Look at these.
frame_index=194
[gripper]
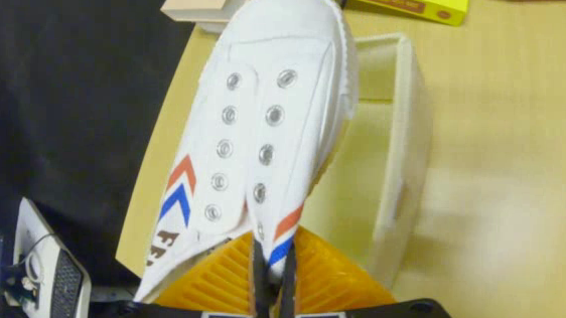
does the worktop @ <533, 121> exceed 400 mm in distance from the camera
no
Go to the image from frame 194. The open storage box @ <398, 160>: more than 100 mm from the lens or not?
yes
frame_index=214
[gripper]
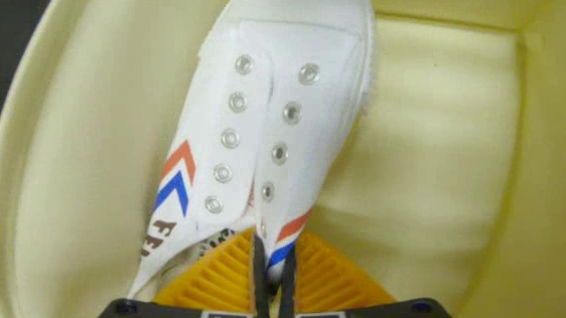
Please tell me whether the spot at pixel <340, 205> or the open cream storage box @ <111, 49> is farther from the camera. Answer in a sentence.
The spot at pixel <340, 205> is further.
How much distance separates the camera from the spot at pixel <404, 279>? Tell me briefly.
About 178 mm from the camera.
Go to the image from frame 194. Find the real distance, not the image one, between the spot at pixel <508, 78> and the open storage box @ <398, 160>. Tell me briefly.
About 238 mm apart.
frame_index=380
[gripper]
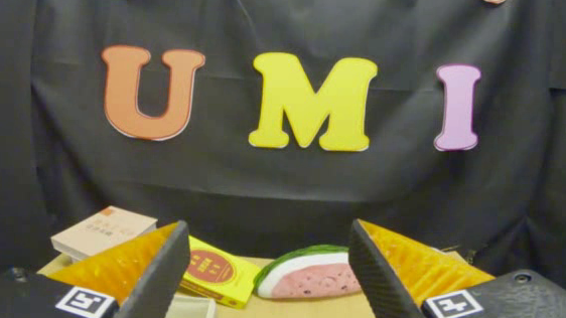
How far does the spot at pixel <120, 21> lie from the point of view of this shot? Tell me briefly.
Roughly 837 mm.
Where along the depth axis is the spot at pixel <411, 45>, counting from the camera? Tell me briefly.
About 866 mm from the camera.
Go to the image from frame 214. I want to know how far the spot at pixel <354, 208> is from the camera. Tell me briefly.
Estimated at 193 mm.
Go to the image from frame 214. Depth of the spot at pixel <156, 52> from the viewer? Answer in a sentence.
Its depth is about 124 mm.
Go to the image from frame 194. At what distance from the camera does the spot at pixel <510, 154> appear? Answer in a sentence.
The depth is 292 mm.
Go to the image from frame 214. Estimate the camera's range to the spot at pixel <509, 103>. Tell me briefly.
Depth: 177 mm.
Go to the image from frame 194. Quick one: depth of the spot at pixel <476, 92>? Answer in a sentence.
It's about 324 mm away.
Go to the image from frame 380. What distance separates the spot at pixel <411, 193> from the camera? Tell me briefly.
953 mm from the camera.
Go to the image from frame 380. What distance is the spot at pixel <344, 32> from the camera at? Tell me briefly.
Approximately 849 mm.
